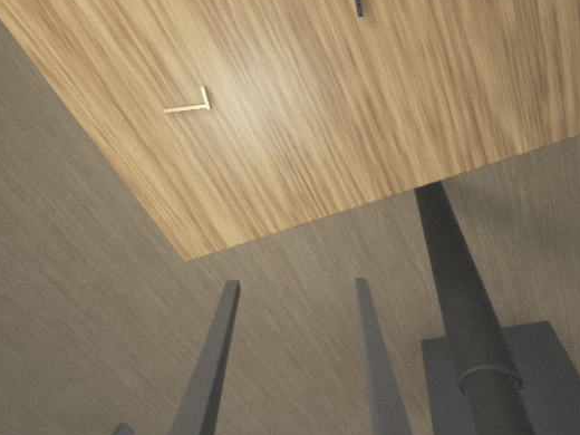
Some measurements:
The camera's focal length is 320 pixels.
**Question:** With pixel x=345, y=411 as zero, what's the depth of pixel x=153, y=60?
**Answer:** -1.508 metres.

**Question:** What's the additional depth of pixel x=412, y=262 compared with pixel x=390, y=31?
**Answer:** 0.946 metres.

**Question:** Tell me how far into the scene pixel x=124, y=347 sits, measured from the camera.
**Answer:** 2.036 metres.

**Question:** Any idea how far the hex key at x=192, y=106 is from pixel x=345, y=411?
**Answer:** 1.985 metres.

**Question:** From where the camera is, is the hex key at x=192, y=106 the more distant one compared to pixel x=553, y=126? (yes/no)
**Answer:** Yes.

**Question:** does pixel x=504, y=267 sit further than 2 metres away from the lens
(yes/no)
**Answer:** No.

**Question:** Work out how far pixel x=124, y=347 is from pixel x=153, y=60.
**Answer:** 2.102 metres.

